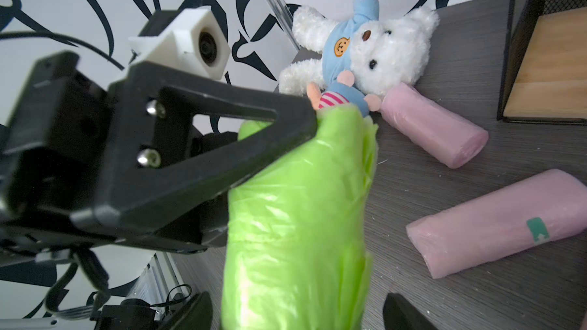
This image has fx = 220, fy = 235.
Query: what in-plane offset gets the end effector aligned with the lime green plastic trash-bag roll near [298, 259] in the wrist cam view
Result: 0.2 centimeters left, then 2.9 centimeters up
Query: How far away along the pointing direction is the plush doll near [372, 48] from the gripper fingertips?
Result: roughly 31.3 centimeters
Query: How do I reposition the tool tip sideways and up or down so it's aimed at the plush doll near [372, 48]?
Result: 10.3 centimeters right, then 10.6 centimeters up
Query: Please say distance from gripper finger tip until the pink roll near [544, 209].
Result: roughly 21.5 centimeters
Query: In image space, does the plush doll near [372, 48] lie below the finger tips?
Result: no
